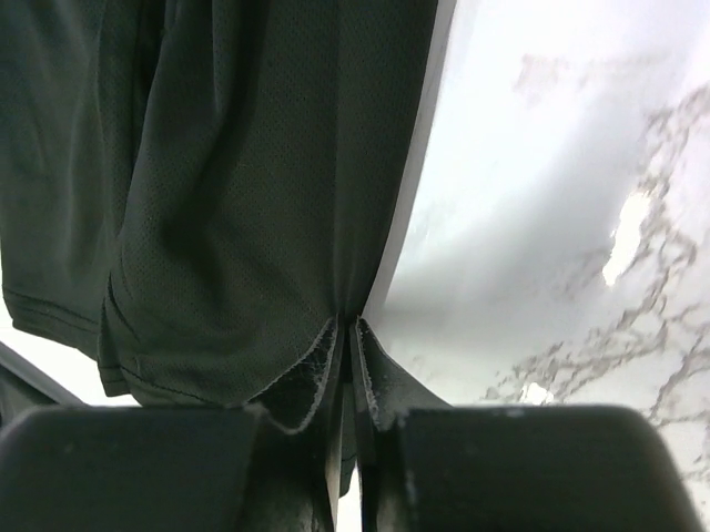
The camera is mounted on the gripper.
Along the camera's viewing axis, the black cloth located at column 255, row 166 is fifteen centimetres out.
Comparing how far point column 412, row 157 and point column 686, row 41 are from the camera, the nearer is point column 686, row 41.
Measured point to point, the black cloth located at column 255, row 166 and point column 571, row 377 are twelve centimetres apart.
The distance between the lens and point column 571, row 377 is thirteen centimetres.
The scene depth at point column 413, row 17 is eleven centimetres.
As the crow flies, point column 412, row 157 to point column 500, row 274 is four centimetres.
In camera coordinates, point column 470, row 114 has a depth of twelve centimetres.
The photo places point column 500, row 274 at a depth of thirteen centimetres.
